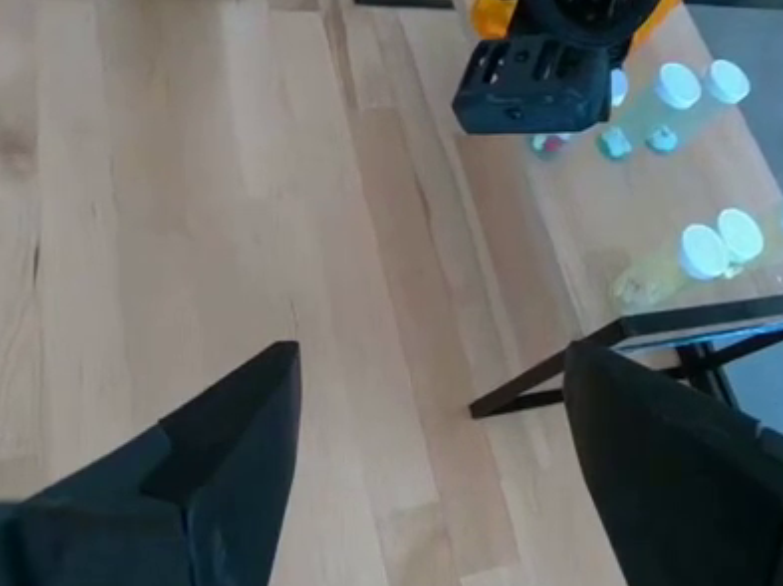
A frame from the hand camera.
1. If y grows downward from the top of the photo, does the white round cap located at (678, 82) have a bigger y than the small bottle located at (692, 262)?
no
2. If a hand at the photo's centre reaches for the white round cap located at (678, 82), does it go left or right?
right
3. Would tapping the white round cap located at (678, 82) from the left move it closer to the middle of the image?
no
